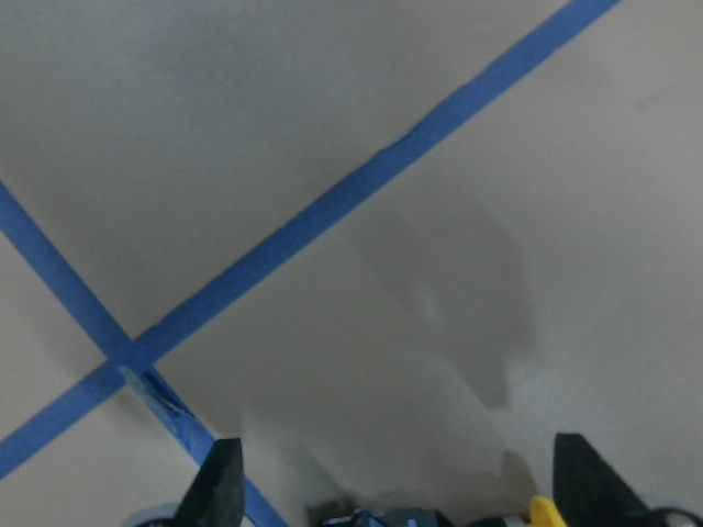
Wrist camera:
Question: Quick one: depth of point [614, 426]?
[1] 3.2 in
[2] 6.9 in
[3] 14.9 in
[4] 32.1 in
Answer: [2]

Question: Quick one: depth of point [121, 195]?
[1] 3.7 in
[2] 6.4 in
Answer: [2]

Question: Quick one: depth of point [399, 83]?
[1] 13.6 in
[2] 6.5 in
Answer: [2]

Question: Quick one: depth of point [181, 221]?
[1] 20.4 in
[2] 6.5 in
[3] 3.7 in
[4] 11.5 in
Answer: [2]

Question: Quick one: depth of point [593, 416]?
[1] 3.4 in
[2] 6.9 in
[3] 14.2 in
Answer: [2]

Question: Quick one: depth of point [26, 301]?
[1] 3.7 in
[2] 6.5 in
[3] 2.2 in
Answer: [2]

